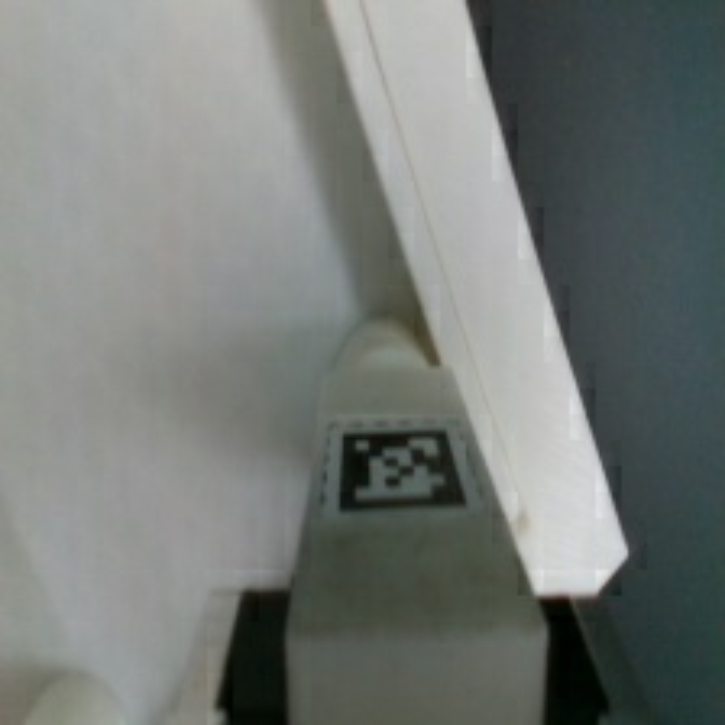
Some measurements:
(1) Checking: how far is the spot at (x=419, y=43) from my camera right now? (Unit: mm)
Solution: Somewhere near 117 millimetres.
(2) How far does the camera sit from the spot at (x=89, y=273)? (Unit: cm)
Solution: About 14.4 centimetres from the camera.
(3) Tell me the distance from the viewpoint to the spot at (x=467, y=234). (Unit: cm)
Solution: Around 12.3 centimetres.
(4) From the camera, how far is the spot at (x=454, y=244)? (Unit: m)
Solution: Around 0.123 metres.
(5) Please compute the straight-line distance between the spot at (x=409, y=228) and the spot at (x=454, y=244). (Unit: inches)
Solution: They're about 0.4 inches apart.
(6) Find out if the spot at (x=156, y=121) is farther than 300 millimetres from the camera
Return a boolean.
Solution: False
